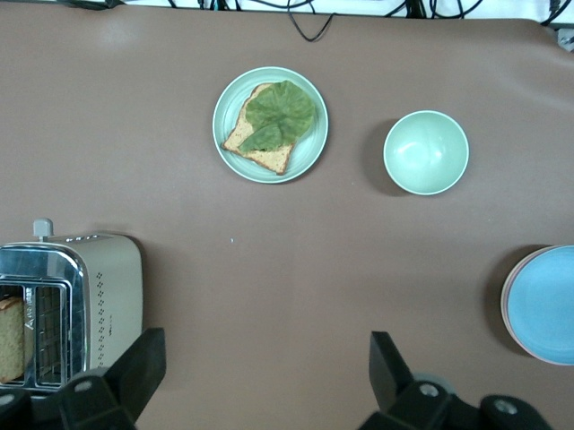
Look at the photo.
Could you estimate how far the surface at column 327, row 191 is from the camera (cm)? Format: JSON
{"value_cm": 61.6}

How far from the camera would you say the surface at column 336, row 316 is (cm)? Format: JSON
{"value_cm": 62.1}

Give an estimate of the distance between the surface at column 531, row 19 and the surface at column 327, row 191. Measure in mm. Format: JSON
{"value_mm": 453}

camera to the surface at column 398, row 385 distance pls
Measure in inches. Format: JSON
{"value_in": 4.5}

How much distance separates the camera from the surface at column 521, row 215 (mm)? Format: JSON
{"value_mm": 599}

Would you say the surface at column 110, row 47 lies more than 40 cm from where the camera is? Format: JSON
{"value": true}

